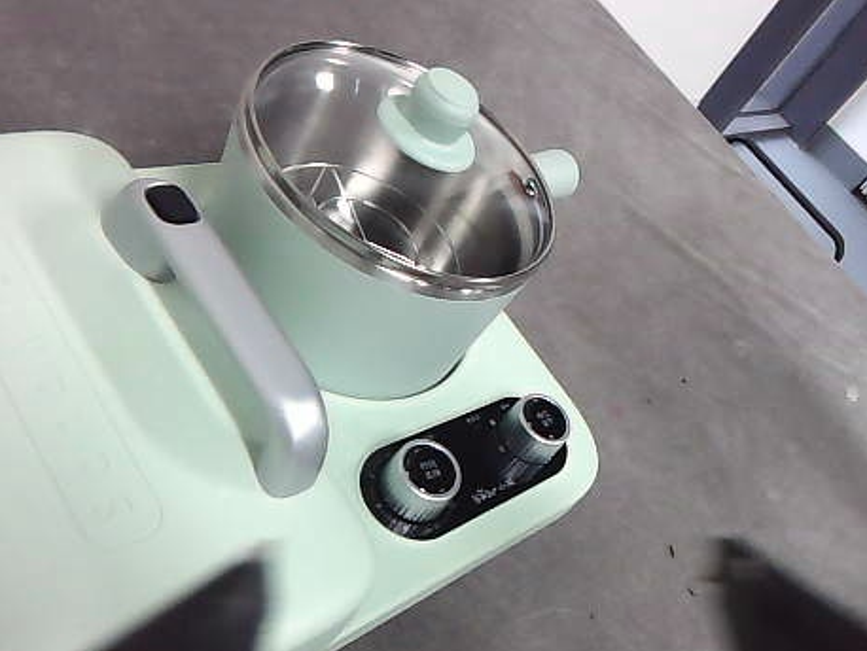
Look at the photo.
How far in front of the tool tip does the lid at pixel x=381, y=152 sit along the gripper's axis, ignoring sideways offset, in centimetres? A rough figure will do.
The fingertips would draw level with the lid at pixel x=381, y=152 after a forward move of 31 centimetres.

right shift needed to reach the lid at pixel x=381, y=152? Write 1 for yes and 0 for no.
0

